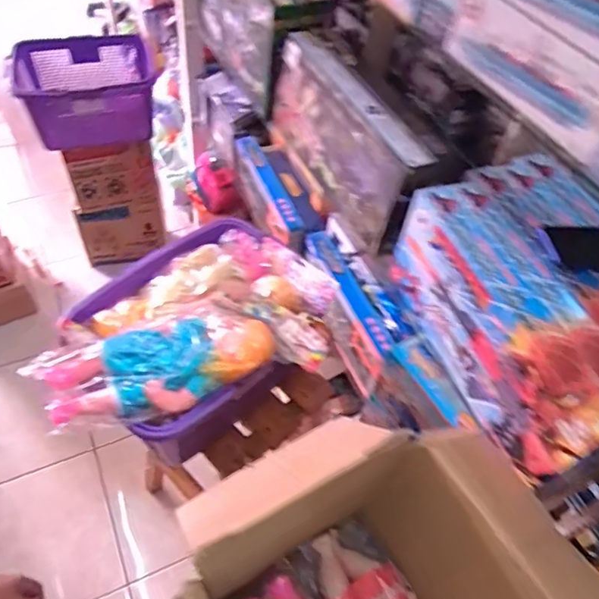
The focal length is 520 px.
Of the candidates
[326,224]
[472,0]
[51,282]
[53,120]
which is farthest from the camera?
[51,282]

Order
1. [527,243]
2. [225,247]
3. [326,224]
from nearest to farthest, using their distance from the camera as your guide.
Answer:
[527,243] < [225,247] < [326,224]

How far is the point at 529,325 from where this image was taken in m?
0.660

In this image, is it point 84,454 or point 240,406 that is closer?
point 240,406

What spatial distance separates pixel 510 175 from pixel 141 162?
117.8cm

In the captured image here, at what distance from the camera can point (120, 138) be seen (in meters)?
1.535

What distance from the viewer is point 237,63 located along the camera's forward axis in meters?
1.202

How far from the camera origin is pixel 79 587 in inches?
54.42

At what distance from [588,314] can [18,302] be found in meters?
1.655

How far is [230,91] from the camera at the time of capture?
1.442m

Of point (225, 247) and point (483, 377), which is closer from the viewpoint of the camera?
point (483, 377)

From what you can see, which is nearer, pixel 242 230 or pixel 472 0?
pixel 472 0

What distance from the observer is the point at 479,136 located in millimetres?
1084

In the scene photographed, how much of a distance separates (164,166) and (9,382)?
3.312 feet

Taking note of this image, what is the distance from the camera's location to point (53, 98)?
133.8 cm

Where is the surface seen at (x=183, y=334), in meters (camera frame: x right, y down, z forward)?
(-0.170, 0.051, 0.759)

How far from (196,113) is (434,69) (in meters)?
0.798

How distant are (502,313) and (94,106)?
3.986 ft

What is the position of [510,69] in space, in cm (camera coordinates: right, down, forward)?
(22.1, -24.3, 55.7)

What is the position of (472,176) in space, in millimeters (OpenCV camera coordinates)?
(266, -191, 816)

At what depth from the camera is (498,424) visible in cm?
73.6

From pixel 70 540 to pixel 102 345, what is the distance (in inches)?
39.09

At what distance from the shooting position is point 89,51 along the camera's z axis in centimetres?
147.5
